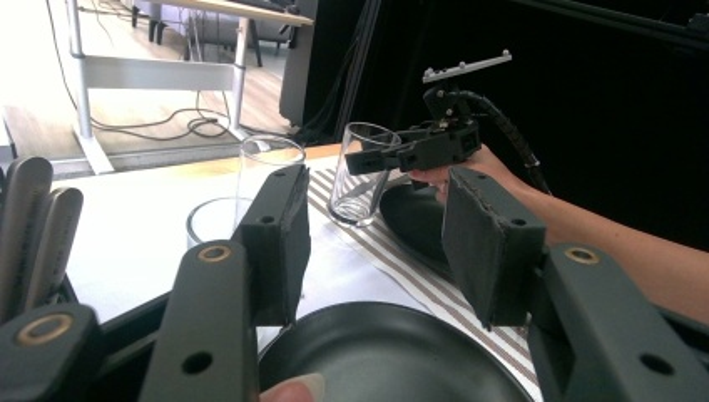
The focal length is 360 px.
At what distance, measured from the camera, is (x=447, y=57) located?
1.455 m

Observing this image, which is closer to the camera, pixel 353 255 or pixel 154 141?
pixel 353 255

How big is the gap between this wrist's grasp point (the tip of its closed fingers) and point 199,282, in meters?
0.058

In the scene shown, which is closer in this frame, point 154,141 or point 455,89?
point 455,89

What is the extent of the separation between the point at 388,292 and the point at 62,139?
74.27 inches

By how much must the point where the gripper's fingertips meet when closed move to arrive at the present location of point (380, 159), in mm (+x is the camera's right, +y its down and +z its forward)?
(22, -36, 254)

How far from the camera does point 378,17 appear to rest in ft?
5.011

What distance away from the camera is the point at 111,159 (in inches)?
63.62

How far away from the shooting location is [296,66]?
2.015 m

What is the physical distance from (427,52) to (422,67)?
62mm

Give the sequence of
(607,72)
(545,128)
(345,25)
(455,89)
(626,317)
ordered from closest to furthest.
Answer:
(626,317) → (455,89) → (607,72) → (545,128) → (345,25)

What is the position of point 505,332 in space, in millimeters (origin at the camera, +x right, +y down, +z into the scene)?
(157, 136, 372)

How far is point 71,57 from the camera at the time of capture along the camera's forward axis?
147.9 cm

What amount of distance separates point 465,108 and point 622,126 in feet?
3.282

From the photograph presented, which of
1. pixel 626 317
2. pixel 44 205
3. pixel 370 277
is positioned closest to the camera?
pixel 626 317

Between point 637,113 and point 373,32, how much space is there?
1.016 m

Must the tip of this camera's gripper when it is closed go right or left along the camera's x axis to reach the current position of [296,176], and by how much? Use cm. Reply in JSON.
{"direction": "left", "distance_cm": 2.0}

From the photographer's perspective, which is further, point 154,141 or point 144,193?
point 154,141

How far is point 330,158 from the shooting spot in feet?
2.095

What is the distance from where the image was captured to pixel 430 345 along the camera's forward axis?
303 millimetres

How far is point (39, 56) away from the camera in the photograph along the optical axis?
2.421 metres

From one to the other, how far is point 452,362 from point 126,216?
35.1 centimetres

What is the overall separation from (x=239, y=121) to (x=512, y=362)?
2308 millimetres

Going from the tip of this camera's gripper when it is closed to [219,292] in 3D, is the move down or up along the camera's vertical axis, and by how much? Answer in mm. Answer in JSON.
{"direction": "down", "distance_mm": 20}

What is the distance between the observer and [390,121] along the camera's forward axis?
5.678 ft

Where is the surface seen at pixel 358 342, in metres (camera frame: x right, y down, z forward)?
(0.004, 0.115, 0.292)

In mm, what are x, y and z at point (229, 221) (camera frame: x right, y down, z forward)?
(-91, 16, 267)
